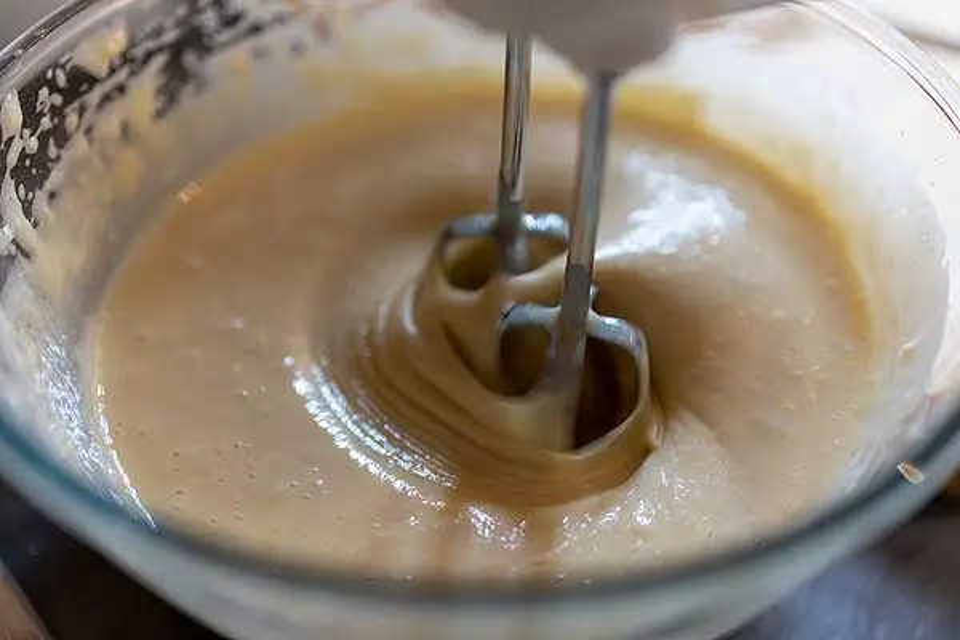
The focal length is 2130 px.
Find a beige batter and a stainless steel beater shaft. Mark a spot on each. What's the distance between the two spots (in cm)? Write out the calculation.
Beige batter: at (383, 383), depth ~ 62.5 cm
Stainless steel beater shaft: at (581, 274), depth ~ 57.2 cm
Gap in the image plane ~ 6.4 cm
Depth gap = 62.5 - 57.2 = 5.3 cm
Distance = sqrt(gap in the image plane**2 + depth gap**2) = sqrt(6.4**2 + 5.3**2) = 8.3 cm
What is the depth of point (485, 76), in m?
0.733
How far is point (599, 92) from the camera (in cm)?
51.4
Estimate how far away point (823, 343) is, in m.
0.638
